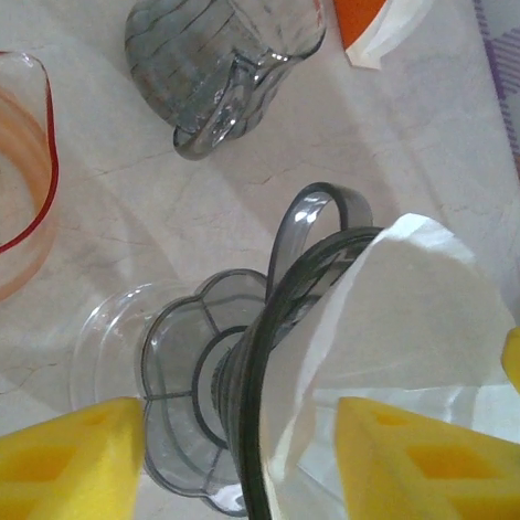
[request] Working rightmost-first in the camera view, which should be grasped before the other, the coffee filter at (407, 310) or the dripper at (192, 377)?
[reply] The coffee filter.
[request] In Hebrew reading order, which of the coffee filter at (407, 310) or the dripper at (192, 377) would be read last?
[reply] The dripper.
